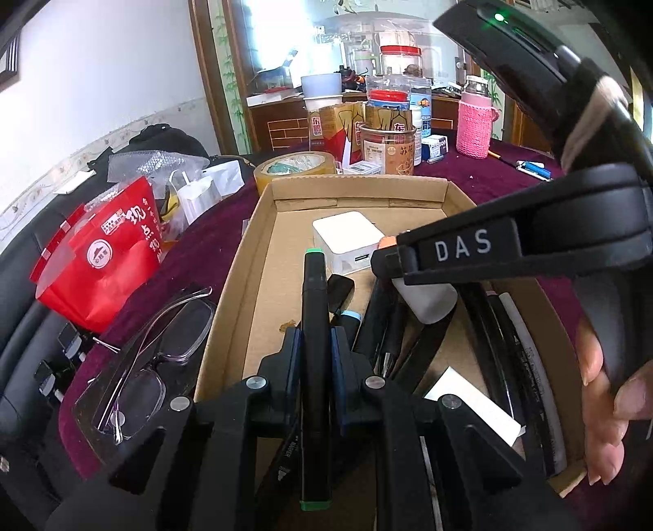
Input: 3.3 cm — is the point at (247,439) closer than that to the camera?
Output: No
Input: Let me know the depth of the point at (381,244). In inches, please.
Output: About 6.8 in
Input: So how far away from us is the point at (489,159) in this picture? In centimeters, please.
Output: About 42.4 cm
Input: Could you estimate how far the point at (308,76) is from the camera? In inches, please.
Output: About 13.3 in
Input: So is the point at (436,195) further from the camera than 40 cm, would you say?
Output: No
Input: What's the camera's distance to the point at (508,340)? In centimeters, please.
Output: About 12.0 cm
